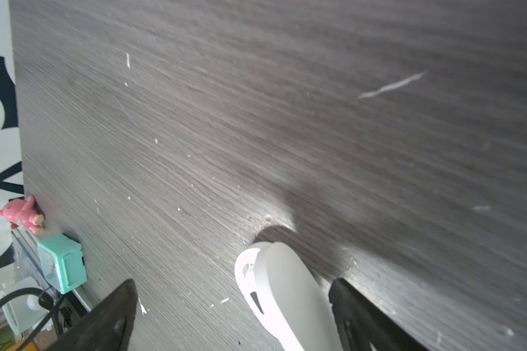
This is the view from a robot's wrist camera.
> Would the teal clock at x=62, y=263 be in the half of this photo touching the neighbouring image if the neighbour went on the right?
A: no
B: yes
A
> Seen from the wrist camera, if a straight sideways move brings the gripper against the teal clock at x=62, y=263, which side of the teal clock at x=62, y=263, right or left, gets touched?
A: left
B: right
B
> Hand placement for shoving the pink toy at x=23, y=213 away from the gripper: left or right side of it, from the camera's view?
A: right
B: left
A
